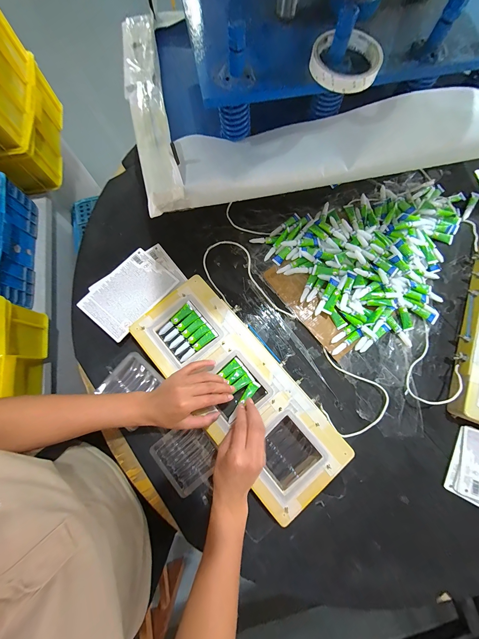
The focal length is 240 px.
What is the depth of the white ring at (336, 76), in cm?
31.5
